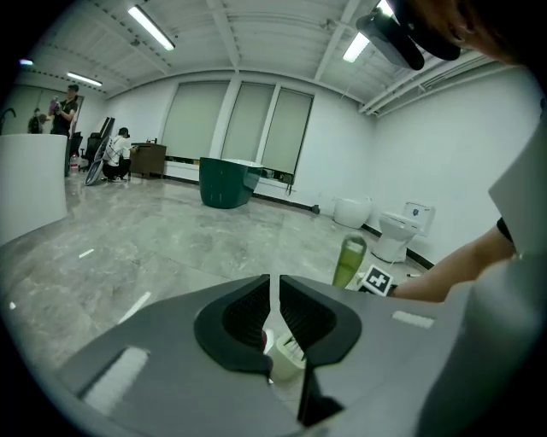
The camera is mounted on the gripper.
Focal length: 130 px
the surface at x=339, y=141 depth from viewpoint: 237 centimetres.
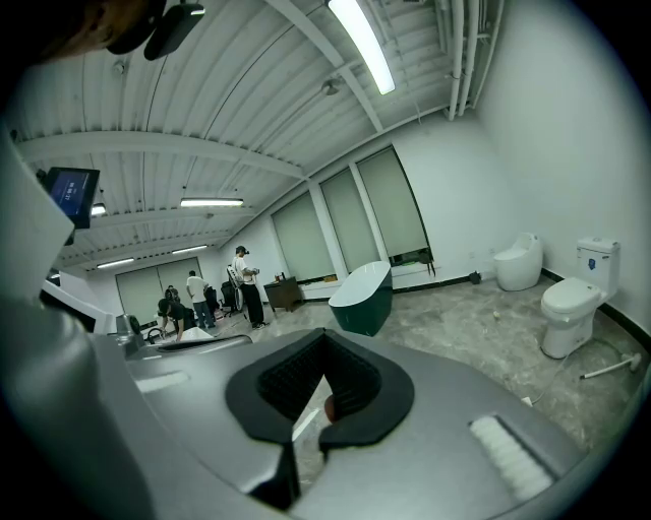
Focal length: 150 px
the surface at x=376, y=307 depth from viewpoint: 163 centimetres.
